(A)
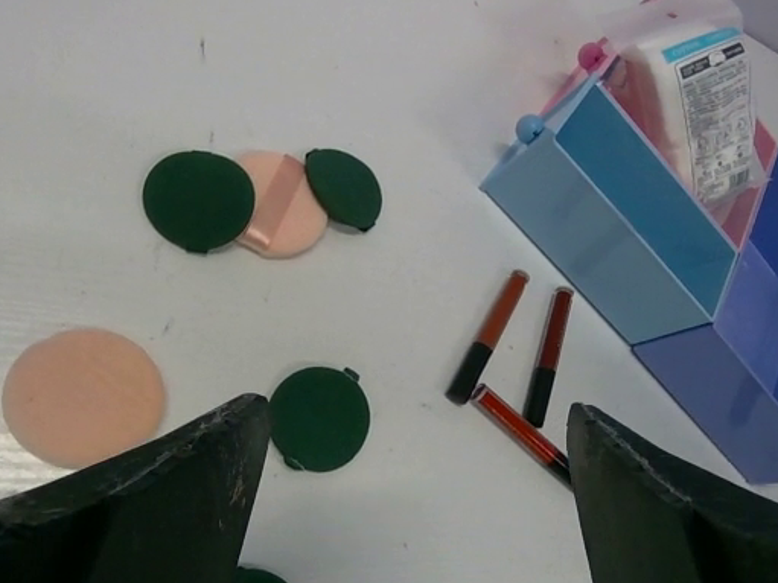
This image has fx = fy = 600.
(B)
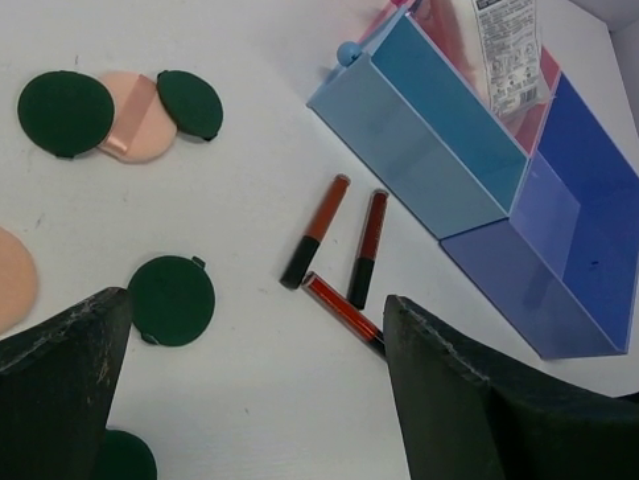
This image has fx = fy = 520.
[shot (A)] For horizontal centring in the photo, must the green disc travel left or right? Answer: right
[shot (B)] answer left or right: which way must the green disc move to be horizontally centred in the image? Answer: right
